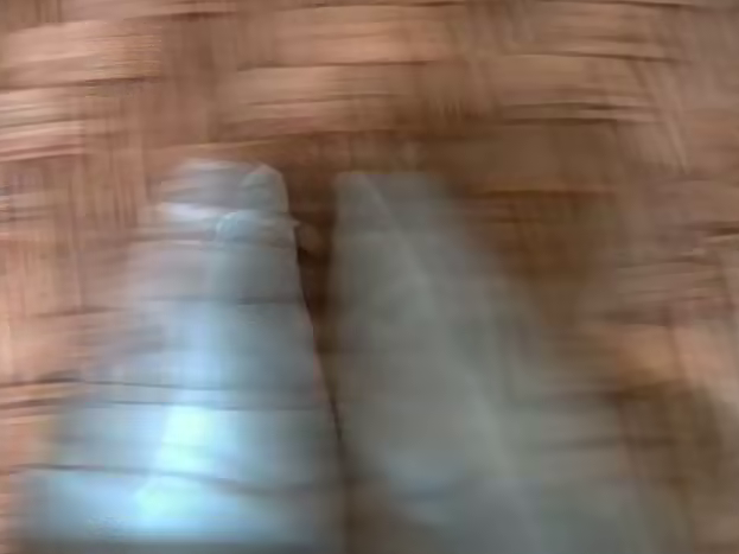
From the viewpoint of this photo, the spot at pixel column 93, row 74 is 130 millimeters away.
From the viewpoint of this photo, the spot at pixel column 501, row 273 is 129 millimeters away.
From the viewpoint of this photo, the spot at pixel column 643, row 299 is 140 millimeters away.
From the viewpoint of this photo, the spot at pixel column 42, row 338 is 119 millimeters away.
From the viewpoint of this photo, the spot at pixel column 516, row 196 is 140 millimeters away.
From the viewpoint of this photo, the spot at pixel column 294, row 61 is 138 millimeters away.
